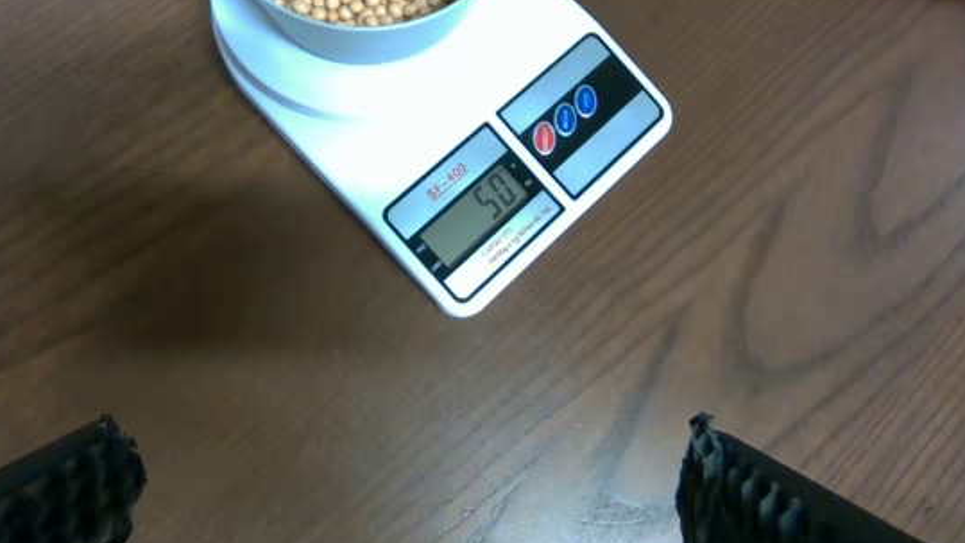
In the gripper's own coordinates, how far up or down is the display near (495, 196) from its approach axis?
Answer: 2.1 cm down
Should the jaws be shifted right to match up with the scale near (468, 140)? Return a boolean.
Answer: true
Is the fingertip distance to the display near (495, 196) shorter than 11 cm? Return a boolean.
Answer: false
